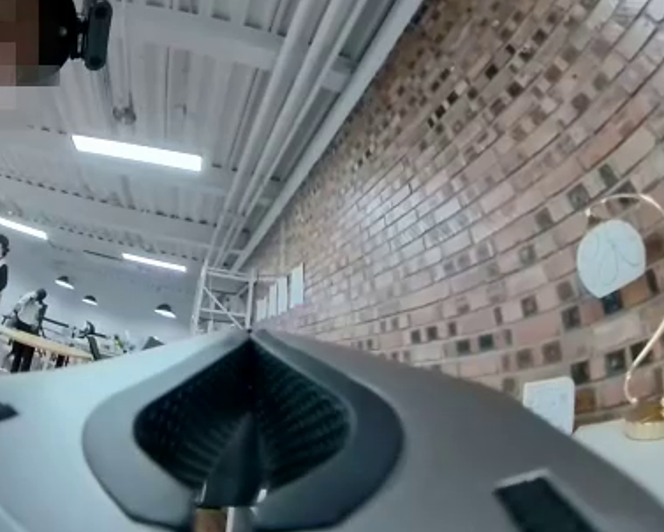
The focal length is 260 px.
Q: From the viewpoint of this shot, is point (x=337, y=317) under 80 centimeters away?
A: No.
Q: Would you say point (x=51, y=178) sits under 550 centimeters away from the camera?
A: Yes.
Q: Need to know the nearer one: point (x=423, y=319) or point (x=99, y=240).
A: Point (x=423, y=319).
Q: Please report the distance between the lens and point (x=196, y=189).
A: Approximately 268 centimeters.
Q: Which object has the greater depth, point (x=101, y=340) or point (x=486, y=145)?
A: Point (x=101, y=340).
